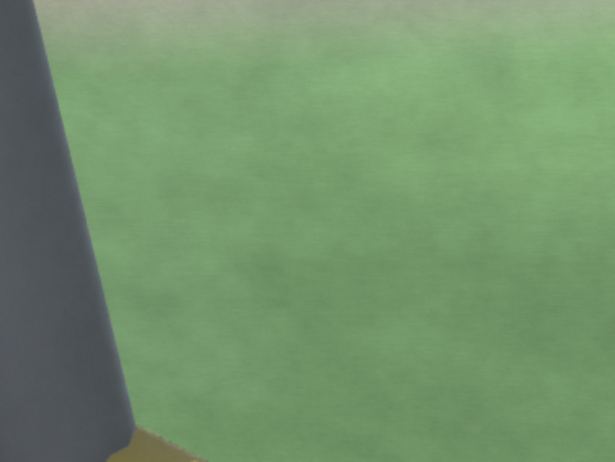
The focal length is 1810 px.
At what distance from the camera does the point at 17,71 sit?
0.539m

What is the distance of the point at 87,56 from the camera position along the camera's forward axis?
1.125m

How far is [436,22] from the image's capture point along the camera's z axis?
1058 millimetres

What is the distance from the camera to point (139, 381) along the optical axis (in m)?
1.281
